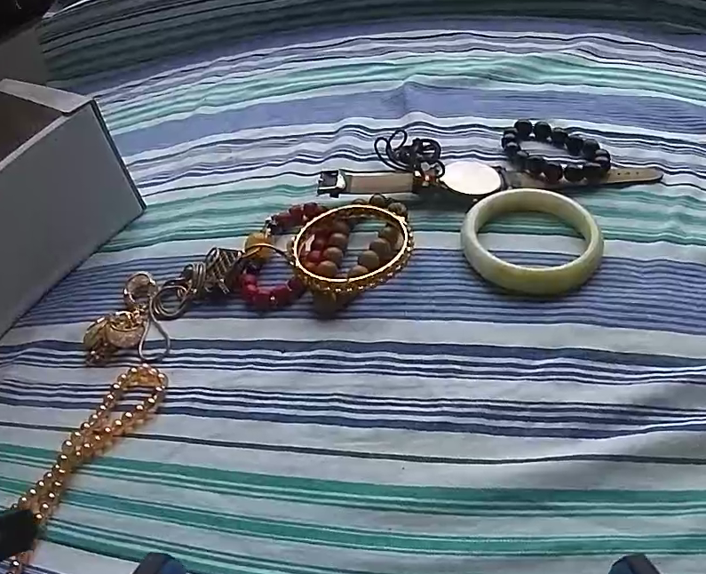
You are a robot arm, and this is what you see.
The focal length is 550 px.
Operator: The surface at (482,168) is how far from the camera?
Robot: About 32.8 centimeters from the camera.
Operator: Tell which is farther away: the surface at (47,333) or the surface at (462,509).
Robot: The surface at (47,333) is further.
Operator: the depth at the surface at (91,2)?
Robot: That's 62.7 centimeters.
